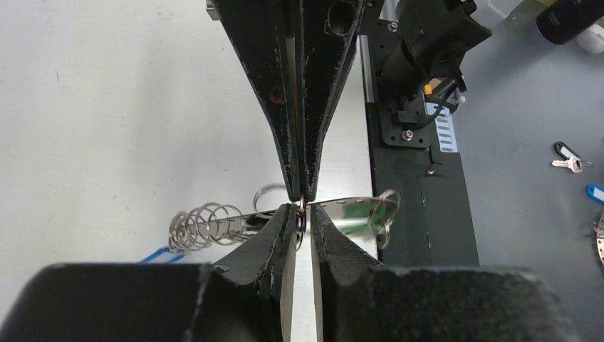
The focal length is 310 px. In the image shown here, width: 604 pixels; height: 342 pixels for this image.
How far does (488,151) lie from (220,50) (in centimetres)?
38.3

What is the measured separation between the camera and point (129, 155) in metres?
0.313

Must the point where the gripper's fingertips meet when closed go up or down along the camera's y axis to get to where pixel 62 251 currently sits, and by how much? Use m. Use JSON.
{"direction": "down", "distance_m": 0.052}

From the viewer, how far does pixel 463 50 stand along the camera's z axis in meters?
0.314

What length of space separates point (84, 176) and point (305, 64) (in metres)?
0.294

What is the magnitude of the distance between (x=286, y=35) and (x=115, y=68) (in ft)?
1.058

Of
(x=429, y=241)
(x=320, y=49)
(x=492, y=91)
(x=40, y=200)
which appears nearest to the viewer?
(x=320, y=49)

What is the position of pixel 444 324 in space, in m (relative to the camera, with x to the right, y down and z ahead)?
(0.014, 0.015, 0.030)

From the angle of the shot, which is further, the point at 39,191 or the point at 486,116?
the point at 486,116

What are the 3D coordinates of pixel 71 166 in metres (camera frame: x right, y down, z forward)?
(-0.227, -0.007, 0.297)

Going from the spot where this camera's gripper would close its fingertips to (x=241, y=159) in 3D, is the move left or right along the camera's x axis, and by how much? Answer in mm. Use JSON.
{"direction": "left", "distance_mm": 69}

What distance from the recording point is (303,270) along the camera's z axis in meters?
0.321

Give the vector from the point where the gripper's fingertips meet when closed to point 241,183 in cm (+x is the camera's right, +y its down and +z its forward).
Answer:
(-6.7, -0.8, 18.3)

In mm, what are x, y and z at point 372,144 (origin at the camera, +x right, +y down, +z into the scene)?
(84, -37, 387)

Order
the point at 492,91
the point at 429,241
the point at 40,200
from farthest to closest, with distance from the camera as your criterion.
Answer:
1. the point at 492,91
2. the point at 429,241
3. the point at 40,200

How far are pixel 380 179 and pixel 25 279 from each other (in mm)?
360

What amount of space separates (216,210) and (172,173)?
0.196 feet

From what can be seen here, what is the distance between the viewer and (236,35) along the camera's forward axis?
0.311ft

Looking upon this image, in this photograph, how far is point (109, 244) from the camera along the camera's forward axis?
285 millimetres

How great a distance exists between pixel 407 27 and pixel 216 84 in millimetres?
223

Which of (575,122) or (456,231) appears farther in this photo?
(575,122)

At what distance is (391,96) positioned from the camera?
0.407 meters

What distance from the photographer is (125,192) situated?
0.991 ft

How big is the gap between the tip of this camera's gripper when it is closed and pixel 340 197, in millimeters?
210

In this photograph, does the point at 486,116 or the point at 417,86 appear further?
the point at 486,116

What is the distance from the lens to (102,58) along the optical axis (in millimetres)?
335

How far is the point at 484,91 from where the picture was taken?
18.24 inches
